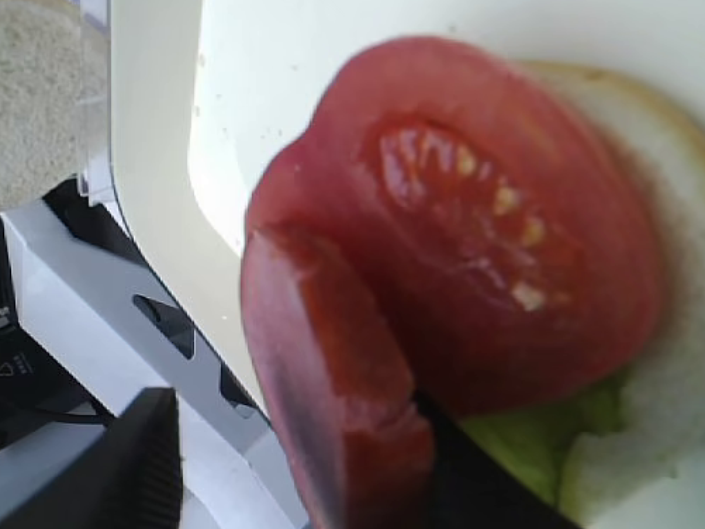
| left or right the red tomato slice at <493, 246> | right |
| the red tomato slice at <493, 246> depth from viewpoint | 10.2 centimeters |
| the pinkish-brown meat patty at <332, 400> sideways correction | 0.6 centimeters to the right |
